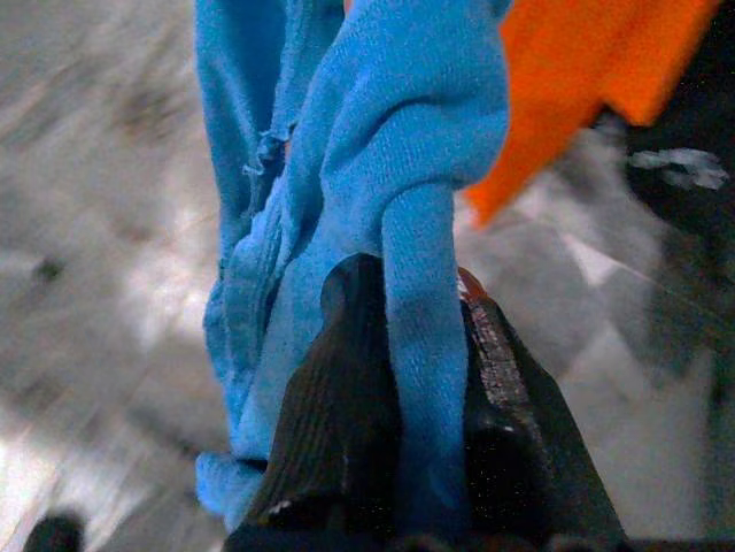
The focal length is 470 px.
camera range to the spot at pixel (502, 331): 69 mm
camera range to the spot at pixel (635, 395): 854 mm
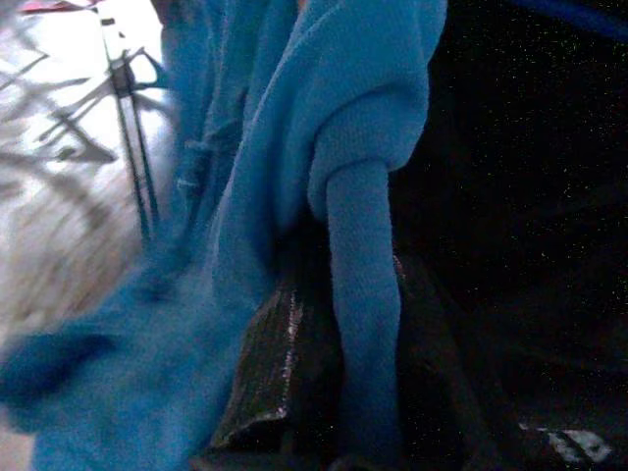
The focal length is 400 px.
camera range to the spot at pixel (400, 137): 67 mm
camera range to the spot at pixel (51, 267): 875 mm
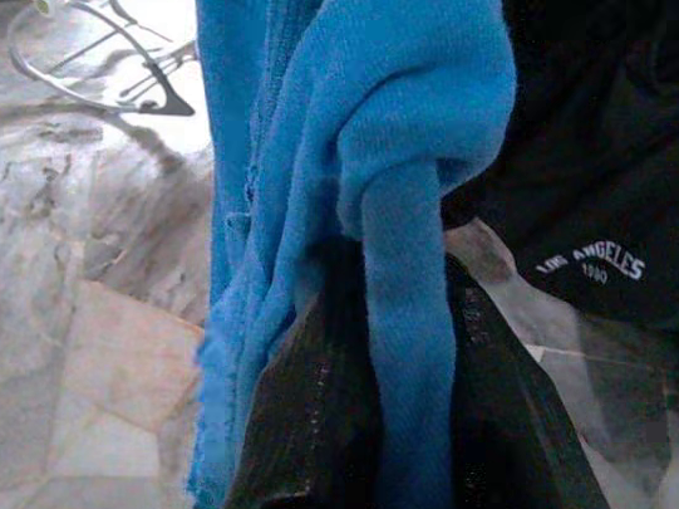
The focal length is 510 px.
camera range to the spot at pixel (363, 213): 67 mm
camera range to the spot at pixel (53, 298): 949 mm
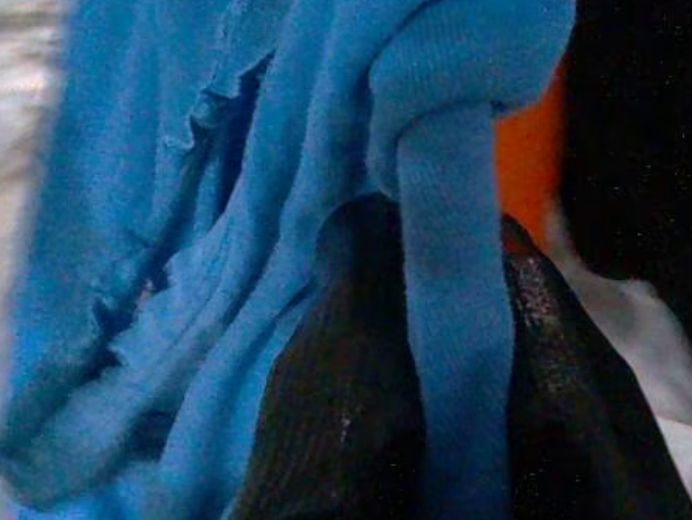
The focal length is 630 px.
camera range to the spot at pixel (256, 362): 113 mm
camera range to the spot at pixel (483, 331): 60 mm
